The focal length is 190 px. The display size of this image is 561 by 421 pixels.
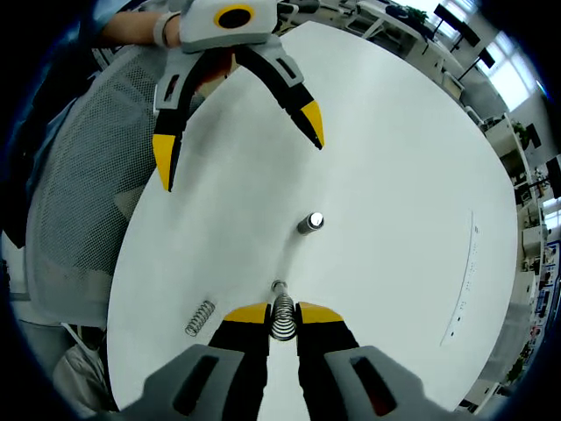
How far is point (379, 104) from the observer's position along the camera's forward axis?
0.877 feet

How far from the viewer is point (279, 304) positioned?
4.40 inches

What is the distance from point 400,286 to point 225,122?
0.340 metres

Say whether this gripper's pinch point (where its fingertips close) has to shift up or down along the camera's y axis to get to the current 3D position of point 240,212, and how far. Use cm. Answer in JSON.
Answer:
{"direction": "up", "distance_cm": 6.6}

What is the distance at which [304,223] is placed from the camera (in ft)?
0.590

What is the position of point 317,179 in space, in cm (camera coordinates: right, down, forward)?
(4.2, -4.7, 22.6)

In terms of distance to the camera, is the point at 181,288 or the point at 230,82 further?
the point at 230,82

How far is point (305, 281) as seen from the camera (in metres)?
0.202

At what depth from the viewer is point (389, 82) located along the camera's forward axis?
29.1 cm

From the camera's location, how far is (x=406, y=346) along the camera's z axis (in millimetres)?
191

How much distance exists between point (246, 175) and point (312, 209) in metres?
0.089

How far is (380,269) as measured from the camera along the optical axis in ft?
0.693

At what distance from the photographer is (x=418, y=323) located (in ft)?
0.654

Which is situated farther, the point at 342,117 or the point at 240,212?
the point at 342,117

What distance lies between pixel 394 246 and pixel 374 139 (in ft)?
0.542

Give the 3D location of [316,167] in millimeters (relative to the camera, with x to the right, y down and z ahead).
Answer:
(42, -64, 229)

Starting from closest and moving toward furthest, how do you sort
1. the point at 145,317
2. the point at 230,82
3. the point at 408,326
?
the point at 145,317 < the point at 408,326 < the point at 230,82

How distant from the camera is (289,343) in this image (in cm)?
18.6

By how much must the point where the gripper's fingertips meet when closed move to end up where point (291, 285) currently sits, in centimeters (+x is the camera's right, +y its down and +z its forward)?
(0.4, 1.6, 7.5)

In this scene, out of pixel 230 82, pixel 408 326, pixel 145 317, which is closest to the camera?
pixel 145 317

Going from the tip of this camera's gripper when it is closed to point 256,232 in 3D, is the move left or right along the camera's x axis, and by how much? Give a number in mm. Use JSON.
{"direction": "left", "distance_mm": 35}

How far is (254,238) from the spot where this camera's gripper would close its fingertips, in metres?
0.097

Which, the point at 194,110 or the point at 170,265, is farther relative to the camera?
the point at 194,110

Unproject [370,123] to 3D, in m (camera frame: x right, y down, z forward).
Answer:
(0.143, -0.155, 0.254)

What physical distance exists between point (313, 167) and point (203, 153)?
5.76 inches

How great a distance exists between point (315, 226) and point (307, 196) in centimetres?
7.3

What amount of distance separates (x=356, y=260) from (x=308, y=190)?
0.342ft
